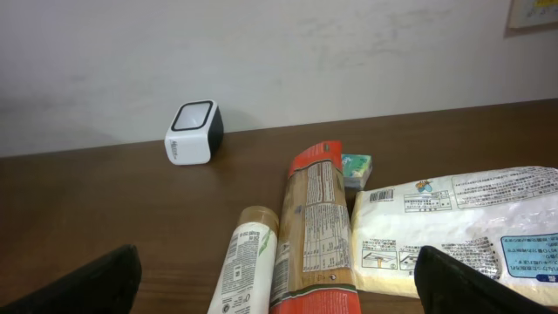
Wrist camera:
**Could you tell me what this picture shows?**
Several packaged items with printed labels lie on a dark surface in front of a pale wall, along with a small white box-like device with a dark top, and black gripper fingers show at the bottom edges.

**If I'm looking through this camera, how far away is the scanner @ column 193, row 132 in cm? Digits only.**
52.7

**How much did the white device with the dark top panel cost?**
I can't tell its price from the photo.

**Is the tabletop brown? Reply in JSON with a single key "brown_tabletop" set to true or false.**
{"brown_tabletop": true}

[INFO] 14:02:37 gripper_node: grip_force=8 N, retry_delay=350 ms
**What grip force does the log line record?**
The log line records a grip force of 8 N.

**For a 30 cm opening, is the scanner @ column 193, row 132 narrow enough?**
Yes.

